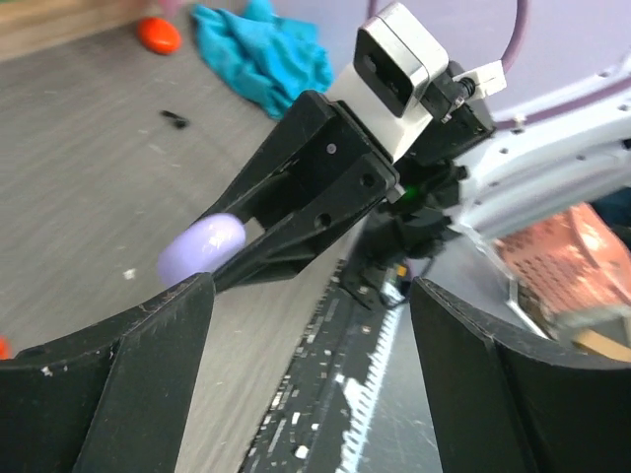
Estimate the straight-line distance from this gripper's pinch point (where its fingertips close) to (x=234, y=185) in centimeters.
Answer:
9.1

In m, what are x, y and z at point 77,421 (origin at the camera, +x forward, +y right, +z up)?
(0.065, -0.040, -0.031)

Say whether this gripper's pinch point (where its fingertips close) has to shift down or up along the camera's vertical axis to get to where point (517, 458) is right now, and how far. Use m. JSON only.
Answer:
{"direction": "down", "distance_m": 0.026}

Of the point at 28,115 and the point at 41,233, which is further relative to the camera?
the point at 28,115

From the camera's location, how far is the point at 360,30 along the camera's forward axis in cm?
18.2

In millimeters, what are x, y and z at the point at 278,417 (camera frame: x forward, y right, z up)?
(399, -39, -186)

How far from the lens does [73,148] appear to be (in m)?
0.377

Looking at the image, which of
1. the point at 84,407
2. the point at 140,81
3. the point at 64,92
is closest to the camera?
the point at 84,407

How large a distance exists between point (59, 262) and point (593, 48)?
76.0 centimetres

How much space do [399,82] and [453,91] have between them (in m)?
0.026

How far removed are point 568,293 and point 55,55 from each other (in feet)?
3.260

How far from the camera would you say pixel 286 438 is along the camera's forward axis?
0.394m

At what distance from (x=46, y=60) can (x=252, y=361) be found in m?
0.379

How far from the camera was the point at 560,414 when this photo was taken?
0.194 ft

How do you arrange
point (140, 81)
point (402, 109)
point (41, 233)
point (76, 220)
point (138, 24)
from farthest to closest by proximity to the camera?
1. point (138, 24)
2. point (140, 81)
3. point (76, 220)
4. point (41, 233)
5. point (402, 109)

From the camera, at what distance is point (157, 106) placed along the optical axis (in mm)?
459

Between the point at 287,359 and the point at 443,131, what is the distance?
294 millimetres

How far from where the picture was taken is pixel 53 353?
2.81 inches

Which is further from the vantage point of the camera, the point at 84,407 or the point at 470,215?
the point at 470,215

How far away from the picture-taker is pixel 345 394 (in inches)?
18.10

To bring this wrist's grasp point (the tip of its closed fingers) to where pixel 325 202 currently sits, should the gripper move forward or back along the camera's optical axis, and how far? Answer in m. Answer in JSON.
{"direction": "forward", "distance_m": 0.063}

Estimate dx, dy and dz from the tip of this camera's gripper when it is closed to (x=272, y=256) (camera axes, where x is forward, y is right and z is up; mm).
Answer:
(69, -22, 6)

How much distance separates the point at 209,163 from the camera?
47.5cm

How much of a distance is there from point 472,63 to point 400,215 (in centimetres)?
45.2

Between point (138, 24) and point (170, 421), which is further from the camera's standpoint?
point (138, 24)

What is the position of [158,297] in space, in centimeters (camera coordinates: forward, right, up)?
(11.4, -4.7, -1.8)

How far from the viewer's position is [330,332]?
0.486 m
